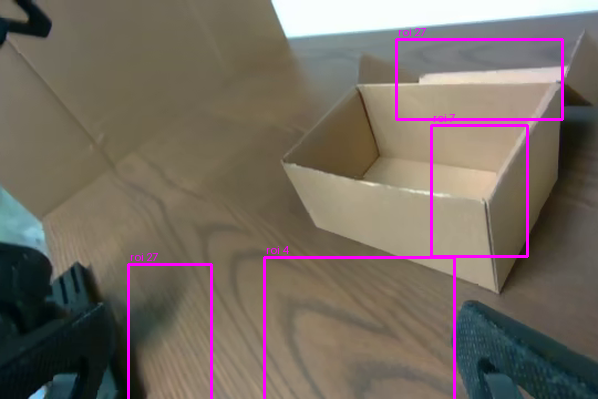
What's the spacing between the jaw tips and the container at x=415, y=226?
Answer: It's 0.211 m.
